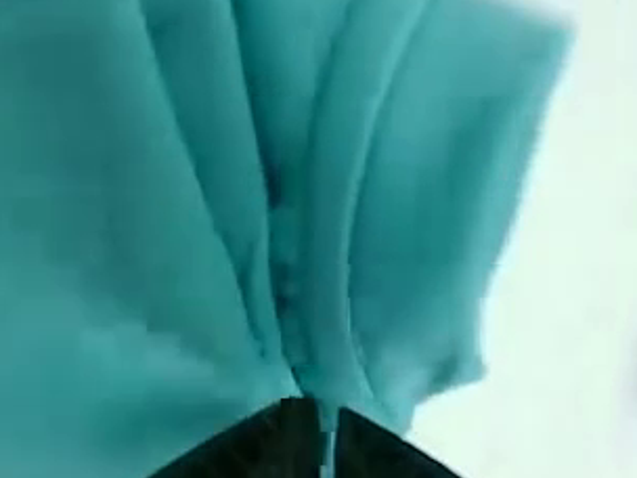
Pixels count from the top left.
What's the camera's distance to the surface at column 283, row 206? 13.3 cm
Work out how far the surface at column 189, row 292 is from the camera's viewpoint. 13.7 cm
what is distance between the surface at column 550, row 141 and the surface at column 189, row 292 5.9 cm
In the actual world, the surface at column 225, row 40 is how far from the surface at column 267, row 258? 3.0 cm
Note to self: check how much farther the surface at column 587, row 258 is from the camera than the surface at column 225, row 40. 2.3 cm
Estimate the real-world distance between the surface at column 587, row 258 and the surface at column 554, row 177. 1.5 cm
